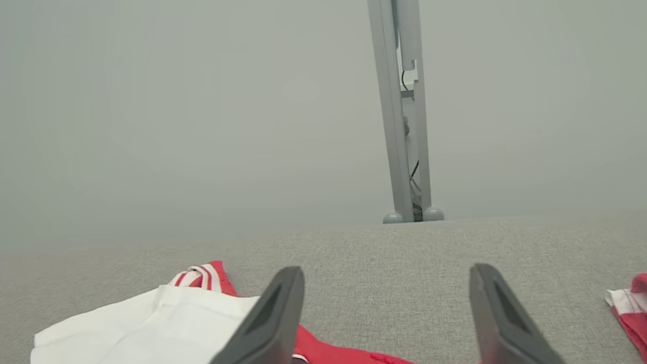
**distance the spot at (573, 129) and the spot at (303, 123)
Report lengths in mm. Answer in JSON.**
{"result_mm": 457}

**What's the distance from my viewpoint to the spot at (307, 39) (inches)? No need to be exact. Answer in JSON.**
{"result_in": 27}

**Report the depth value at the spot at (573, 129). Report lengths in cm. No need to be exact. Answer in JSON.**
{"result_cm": 66}

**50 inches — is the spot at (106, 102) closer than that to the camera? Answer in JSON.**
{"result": true}

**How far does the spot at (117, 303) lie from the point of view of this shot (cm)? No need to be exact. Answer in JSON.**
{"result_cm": 40}

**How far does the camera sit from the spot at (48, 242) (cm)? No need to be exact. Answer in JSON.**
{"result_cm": 95}

